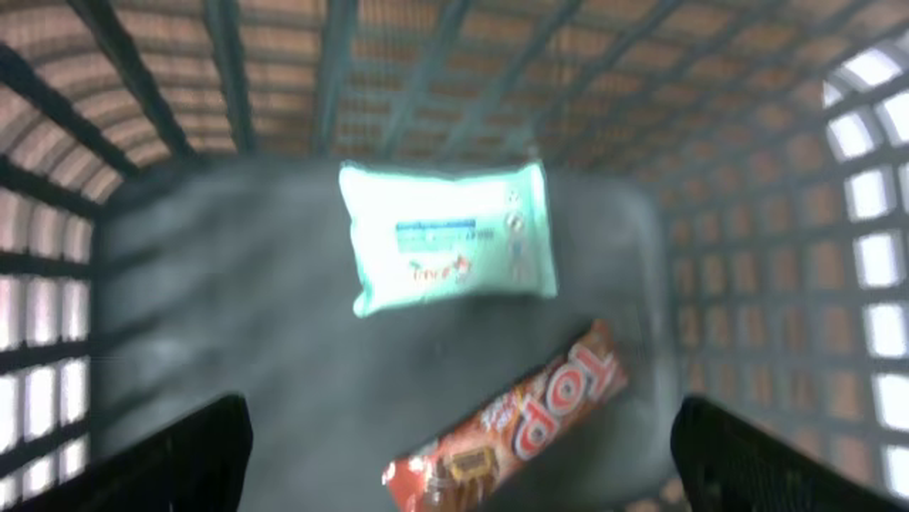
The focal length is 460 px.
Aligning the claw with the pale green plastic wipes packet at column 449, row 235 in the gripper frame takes 0.005 m to the left and 0.036 m down.
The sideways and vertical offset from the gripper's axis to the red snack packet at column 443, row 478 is 0.008 m to the left and 0.161 m down.
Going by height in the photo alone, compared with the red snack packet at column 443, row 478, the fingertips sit higher.
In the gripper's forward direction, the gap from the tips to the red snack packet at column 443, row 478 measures 0.112 m.
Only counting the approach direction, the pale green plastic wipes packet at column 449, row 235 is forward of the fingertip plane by 0.179 m.
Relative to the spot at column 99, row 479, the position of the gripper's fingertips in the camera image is higher.
